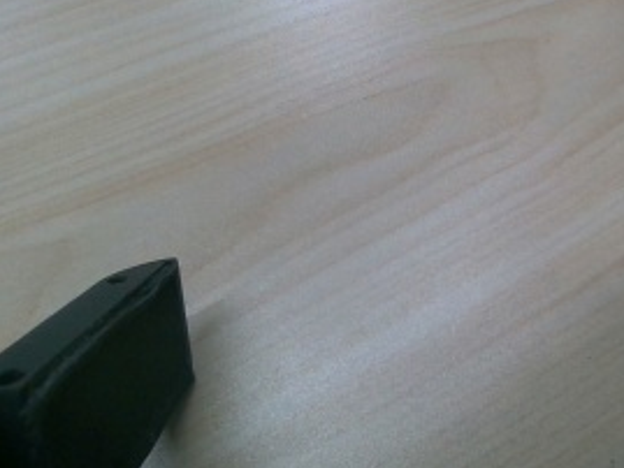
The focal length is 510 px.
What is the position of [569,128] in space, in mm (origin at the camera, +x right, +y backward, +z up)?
(70, -129, 29)

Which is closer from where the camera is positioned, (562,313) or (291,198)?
(562,313)

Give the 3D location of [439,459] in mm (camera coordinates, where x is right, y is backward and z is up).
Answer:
(25, -94, -44)

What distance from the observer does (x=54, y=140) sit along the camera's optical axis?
0.146 metres

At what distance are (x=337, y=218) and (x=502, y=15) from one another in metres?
0.089

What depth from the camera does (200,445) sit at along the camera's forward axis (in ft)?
0.333

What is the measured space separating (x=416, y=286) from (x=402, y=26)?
8.7cm

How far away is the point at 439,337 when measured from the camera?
0.106 meters

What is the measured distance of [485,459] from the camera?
9.3 centimetres

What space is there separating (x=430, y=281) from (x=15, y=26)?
0.499 ft

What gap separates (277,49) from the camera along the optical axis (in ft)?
0.508

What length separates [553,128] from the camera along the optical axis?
129mm

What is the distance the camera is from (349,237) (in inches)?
4.75

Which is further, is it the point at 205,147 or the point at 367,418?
the point at 205,147

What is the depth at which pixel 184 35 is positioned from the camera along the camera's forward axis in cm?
16.2

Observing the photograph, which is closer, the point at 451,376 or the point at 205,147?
the point at 451,376

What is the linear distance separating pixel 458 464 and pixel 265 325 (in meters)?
0.049

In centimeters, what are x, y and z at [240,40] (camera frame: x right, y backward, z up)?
(-2.1, -15.9, 5.9)

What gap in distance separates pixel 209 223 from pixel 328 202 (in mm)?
29

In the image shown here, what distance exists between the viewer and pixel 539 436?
0.093m

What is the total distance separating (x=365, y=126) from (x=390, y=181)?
0.020 meters
